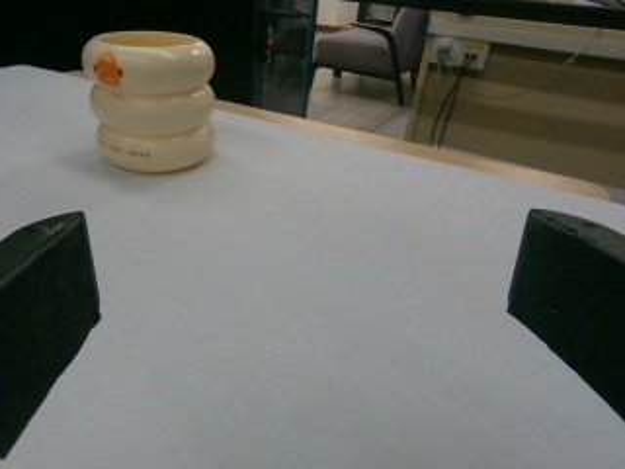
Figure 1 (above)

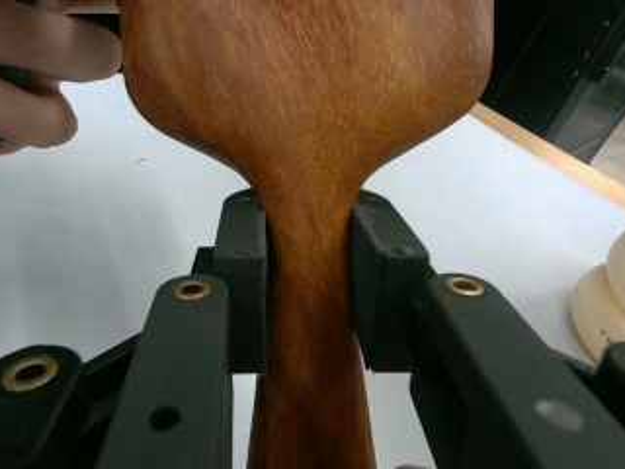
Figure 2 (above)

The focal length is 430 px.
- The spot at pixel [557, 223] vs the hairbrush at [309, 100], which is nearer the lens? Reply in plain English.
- Closer: the hairbrush at [309, 100]
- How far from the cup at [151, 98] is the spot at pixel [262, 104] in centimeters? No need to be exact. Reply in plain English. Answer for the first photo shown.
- About 152 centimetres.
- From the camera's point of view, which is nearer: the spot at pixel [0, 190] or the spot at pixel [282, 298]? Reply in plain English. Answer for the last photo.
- The closer one is the spot at pixel [282, 298].
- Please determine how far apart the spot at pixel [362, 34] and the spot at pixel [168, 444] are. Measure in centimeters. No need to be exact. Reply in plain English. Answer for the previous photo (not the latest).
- Roughly 359 centimetres in a straight line.
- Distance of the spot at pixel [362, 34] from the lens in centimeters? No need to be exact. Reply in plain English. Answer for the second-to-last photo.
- Close to 332 centimetres.
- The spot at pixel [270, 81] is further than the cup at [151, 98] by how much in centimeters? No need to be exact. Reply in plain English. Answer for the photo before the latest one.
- Close to 147 centimetres.
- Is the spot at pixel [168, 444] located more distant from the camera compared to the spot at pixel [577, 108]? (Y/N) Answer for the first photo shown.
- N
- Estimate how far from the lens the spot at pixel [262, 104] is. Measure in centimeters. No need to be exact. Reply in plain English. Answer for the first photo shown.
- I'd estimate 177 centimetres.
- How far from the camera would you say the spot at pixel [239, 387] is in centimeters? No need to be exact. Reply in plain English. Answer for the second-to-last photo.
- I'd say 18 centimetres.
